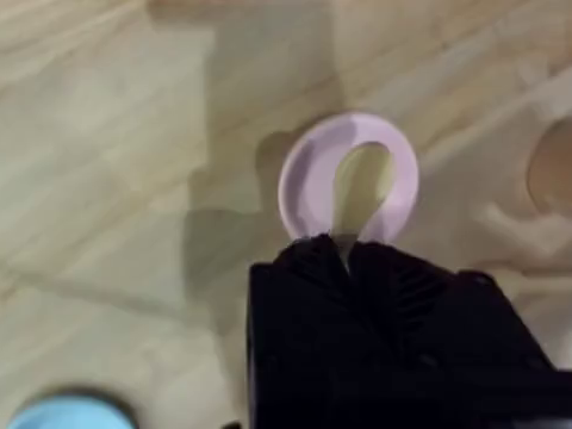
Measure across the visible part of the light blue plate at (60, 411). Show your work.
Physical span ≈ 5.6 cm
Opposite edges: (20, 412), (123, 412)
Span in pixels = 123 − 20 = 103 px
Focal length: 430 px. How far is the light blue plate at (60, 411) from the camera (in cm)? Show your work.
Distance = focal length × physical span / span in pixels = 430 × 5.6 / 103 = 23.4 cm
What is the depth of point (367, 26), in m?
0.22
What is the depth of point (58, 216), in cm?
22.5
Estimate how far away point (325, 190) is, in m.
0.24
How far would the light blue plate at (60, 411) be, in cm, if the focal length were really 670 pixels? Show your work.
Distance = focal length × physical span / span in pixels = 670 × 5.6 / 103 = 36.4 cm
